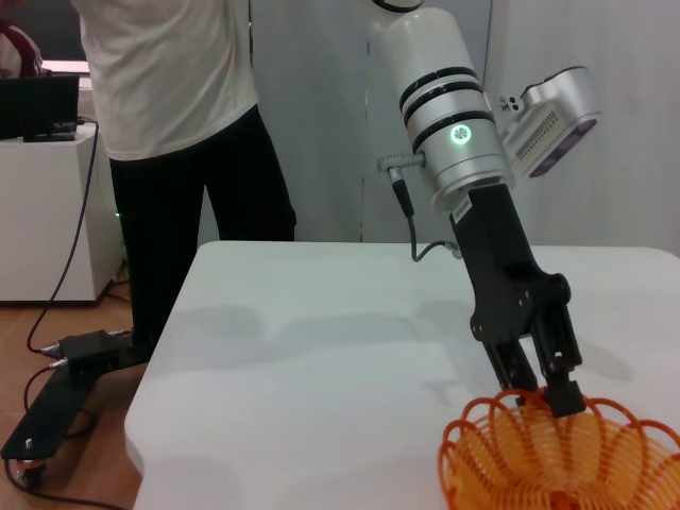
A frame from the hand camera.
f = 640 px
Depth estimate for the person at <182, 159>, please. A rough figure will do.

123 cm, roughly.

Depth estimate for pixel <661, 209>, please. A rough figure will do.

107 cm, roughly.

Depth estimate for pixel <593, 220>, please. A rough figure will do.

129 cm, roughly.

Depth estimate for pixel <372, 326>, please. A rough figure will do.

59 cm, roughly.

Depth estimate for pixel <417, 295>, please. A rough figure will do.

66 cm, roughly.

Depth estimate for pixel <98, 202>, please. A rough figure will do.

217 cm, roughly.

